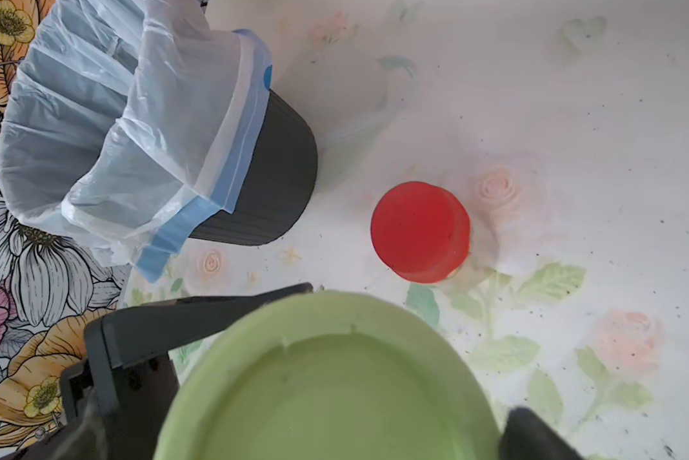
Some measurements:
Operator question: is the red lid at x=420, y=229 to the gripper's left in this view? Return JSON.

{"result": false}

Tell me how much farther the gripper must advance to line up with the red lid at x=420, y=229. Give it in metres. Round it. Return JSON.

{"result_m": 0.21}

